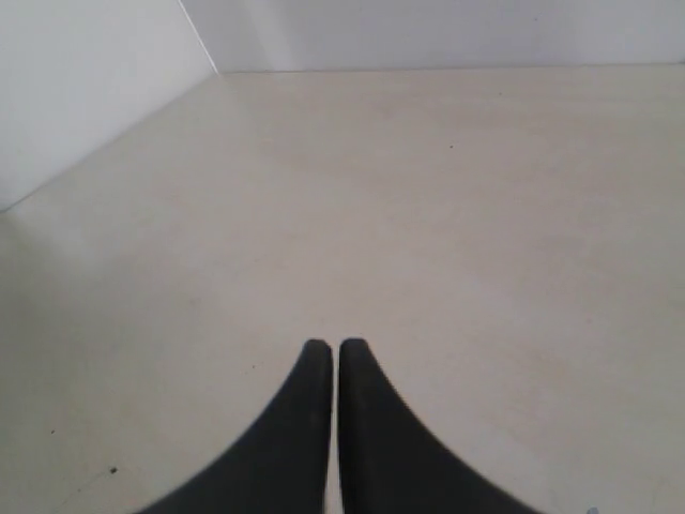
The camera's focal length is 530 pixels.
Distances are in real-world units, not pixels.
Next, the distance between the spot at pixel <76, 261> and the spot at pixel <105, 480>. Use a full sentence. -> From the spot at pixel <76, 261> to the spot at pixel <105, 480> it is 326 mm.
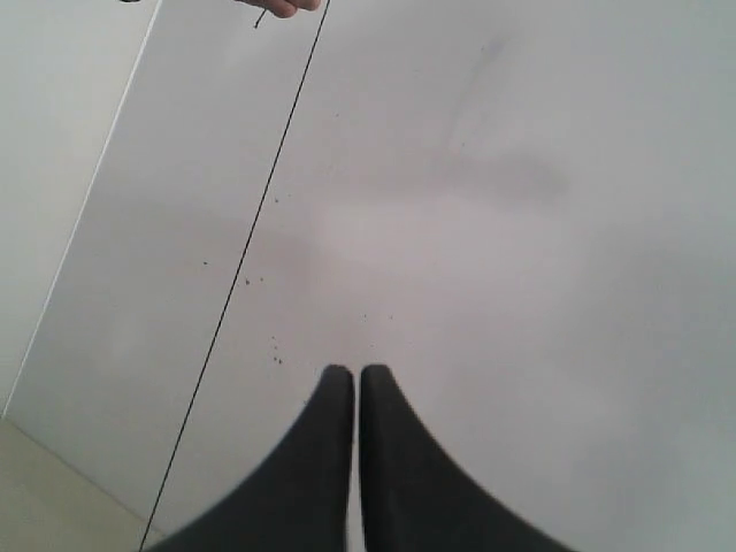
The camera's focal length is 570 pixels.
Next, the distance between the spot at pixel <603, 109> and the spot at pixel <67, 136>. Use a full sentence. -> From the spot at pixel <603, 109> to the spot at pixel <67, 136> it is 987 mm.
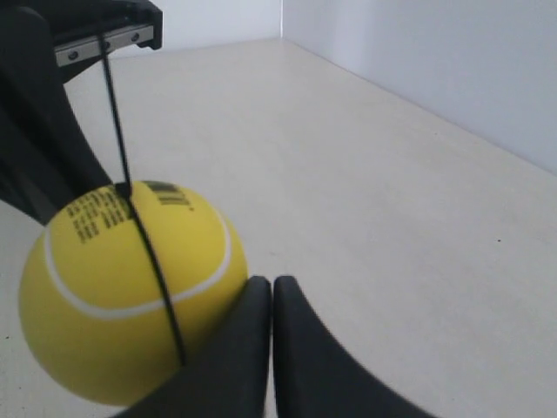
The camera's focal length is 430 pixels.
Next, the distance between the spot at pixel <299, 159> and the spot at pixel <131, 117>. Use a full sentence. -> From the spot at pixel <299, 159> to the spot at pixel <131, 117> it is 247 mm.
